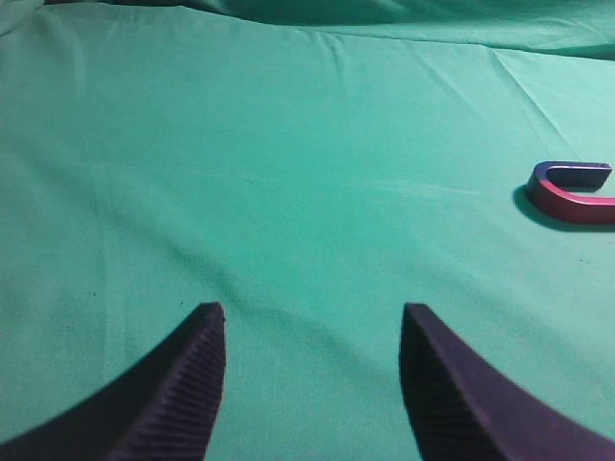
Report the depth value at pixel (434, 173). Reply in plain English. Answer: Maybe 36.0 cm.
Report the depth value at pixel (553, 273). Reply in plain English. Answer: Maybe 28.8 cm.
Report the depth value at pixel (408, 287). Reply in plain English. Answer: Maybe 26.8 cm.
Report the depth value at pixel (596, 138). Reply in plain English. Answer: Maybe 42.5 cm.
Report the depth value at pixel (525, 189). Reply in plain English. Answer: Maybe 35.2 cm.
